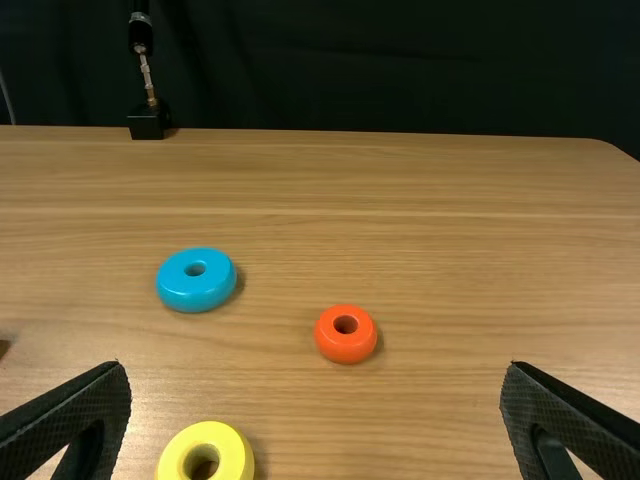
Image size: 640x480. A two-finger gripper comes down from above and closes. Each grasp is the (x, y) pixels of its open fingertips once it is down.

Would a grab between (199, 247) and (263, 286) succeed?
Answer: No

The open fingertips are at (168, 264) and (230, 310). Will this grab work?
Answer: Yes

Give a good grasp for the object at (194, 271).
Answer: [[144, 297], [249, 274]]

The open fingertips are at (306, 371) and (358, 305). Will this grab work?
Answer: Yes

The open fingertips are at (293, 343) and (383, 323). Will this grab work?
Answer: Yes

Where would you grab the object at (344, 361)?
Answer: [[299, 335], [389, 347]]

